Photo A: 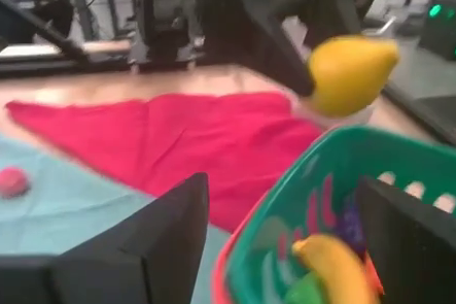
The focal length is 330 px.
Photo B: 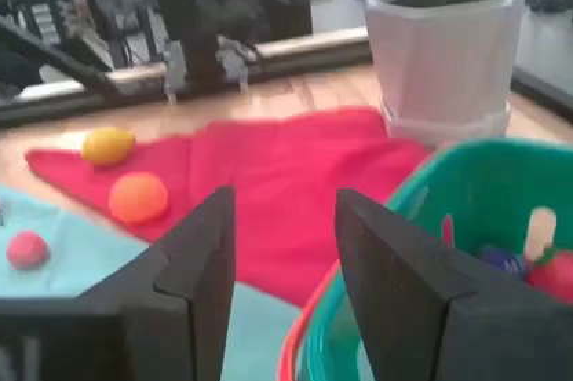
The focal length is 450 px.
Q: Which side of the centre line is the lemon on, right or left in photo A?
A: Right
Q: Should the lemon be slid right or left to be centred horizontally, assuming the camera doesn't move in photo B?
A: Right
